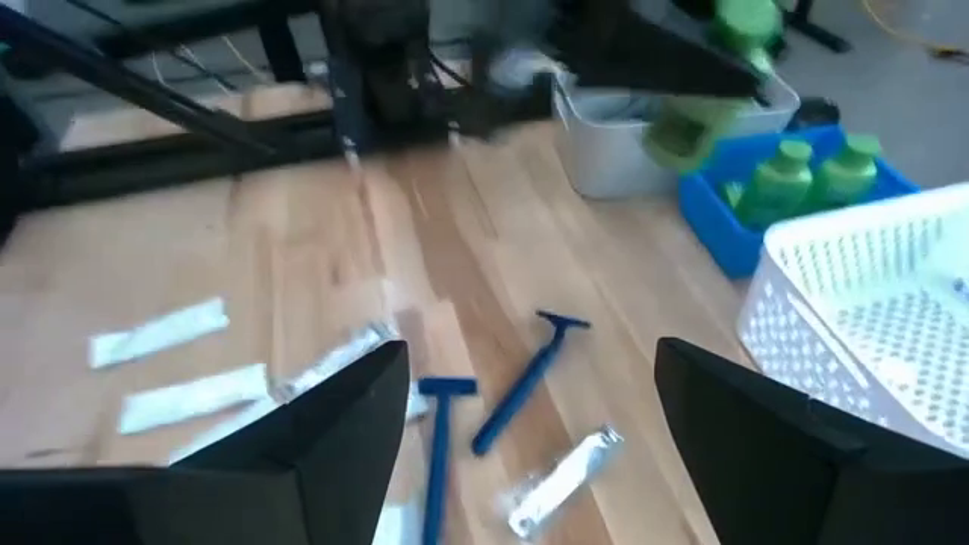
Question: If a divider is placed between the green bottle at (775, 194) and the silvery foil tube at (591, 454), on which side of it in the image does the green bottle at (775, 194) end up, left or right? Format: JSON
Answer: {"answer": "right"}

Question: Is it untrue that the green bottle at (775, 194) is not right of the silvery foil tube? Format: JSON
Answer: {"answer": "yes"}

